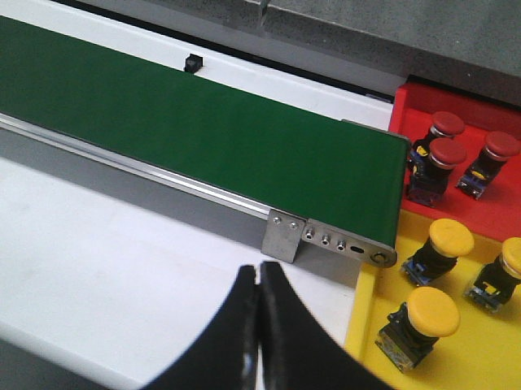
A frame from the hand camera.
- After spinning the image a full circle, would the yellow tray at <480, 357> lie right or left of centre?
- right
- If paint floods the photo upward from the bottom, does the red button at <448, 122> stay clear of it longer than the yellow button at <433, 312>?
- yes
